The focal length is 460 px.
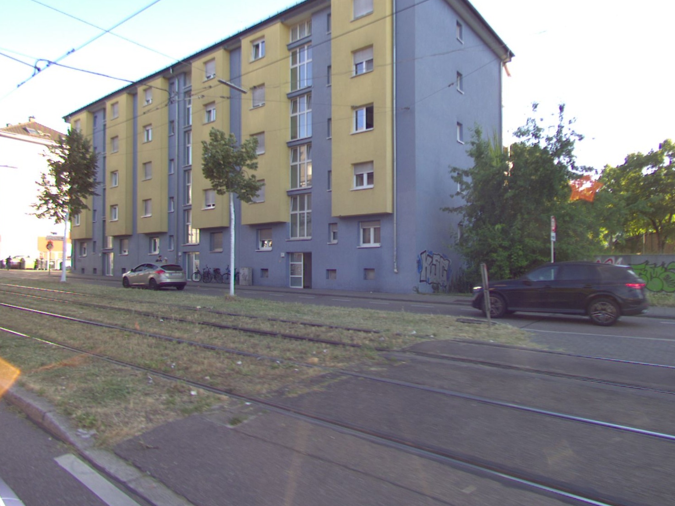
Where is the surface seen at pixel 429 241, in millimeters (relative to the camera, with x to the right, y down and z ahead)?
(4475, -549, 21937)

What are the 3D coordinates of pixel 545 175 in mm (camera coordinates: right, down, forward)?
(8805, -3180, 19078)

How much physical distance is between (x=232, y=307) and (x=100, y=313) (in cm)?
353

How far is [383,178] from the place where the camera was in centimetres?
2142

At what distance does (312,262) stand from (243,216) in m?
5.79

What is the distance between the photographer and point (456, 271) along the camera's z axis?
24316mm

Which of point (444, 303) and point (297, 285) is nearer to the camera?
point (444, 303)

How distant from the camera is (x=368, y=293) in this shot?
2186 cm

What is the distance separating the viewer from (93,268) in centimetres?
4164

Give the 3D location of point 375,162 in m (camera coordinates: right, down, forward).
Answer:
(1.84, -4.22, 21.70)

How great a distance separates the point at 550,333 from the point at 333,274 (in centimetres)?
1533

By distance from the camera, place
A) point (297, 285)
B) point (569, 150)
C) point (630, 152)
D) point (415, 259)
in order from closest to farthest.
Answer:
1. point (569, 150)
2. point (415, 259)
3. point (297, 285)
4. point (630, 152)

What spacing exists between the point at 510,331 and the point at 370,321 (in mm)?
3129

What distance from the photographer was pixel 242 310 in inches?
503

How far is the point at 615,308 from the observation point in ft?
37.8

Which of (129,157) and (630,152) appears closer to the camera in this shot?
(129,157)

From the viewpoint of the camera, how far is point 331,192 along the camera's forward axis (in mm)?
24285

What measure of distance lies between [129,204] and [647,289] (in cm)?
3607

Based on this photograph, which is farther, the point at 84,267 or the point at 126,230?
the point at 84,267

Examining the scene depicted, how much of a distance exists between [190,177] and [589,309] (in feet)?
91.9

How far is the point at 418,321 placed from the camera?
10819 mm

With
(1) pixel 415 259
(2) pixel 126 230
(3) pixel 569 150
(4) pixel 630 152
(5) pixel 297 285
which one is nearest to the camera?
(3) pixel 569 150

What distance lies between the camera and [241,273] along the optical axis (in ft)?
91.6
